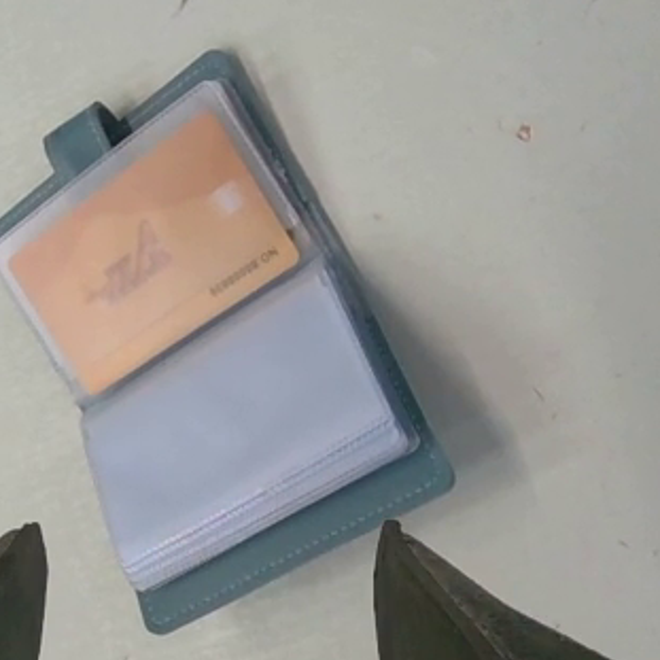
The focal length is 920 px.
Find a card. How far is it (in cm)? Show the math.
Position in the image: (166, 245)
Edge pixels: (40, 322), (257, 181)
Size in the image = sqrt((257 - 40)**2 + (322 - 181)**2) = 259 px
True size ~ 8.6 cm
Distance = focal length * true size / size in the image = 920 * 8.6 / 259 = 30.5 cm
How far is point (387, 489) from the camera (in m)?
0.252
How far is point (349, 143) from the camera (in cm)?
27.8
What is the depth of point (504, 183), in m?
0.263
